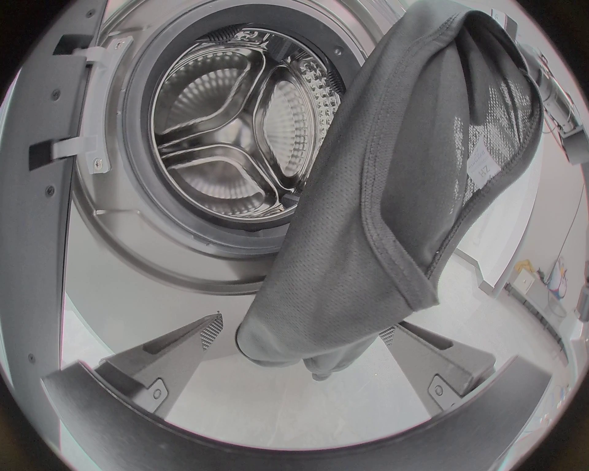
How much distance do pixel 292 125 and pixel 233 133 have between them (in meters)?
0.190

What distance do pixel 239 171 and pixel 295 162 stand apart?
0.191 metres

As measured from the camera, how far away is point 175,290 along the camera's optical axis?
6.69 inches

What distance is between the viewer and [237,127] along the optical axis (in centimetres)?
34.9

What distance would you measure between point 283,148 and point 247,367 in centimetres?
60.8

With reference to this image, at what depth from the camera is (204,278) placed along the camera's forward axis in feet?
0.627

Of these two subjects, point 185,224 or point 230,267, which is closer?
point 185,224

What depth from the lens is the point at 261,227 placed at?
0.850 feet

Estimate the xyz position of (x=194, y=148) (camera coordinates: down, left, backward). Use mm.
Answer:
(-217, 251, -330)

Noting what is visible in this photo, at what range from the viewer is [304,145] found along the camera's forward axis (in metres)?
0.479

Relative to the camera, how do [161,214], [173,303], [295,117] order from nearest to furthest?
[161,214], [173,303], [295,117]

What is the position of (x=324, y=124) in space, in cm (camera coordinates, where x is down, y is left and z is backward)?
(-33.5, -9.2, -42.2)

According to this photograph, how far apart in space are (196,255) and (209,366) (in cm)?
30.5

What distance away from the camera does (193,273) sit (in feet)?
0.595

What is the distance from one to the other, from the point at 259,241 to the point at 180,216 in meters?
0.101

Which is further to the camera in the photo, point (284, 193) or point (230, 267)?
point (284, 193)

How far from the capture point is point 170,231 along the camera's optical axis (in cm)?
14.5

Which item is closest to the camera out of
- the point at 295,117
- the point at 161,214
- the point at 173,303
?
the point at 161,214

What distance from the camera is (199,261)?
0.593ft

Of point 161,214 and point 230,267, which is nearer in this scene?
point 161,214

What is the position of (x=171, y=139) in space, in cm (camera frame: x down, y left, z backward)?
(-23.4, 30.4, -29.5)

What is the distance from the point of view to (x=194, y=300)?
192mm

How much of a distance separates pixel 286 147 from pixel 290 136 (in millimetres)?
36
